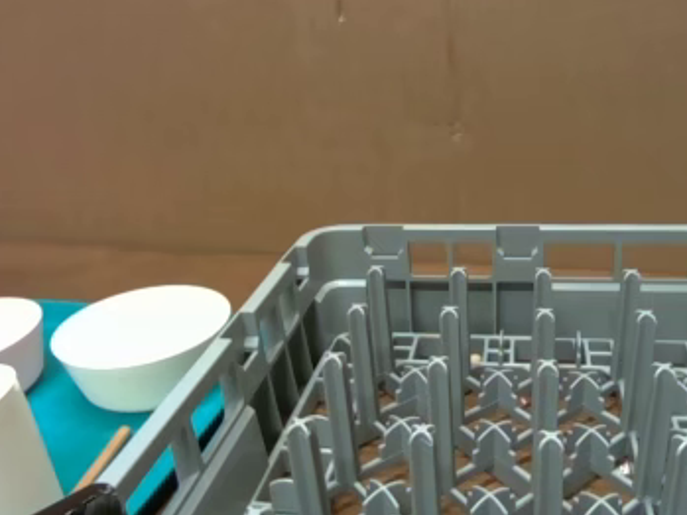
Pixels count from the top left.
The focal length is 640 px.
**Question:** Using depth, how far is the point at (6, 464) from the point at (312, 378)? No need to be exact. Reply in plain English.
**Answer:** ~18 cm

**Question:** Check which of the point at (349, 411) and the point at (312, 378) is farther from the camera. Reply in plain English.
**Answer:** My answer is the point at (312, 378).

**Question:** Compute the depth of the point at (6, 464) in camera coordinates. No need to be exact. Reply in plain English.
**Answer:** About 32 cm from the camera.

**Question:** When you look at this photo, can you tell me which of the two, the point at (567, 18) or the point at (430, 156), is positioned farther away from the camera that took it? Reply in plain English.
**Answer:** the point at (430, 156)

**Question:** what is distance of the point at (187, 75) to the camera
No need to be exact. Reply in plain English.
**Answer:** 67 cm from the camera.

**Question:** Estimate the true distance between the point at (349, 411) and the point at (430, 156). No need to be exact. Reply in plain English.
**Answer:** Close to 34 cm.

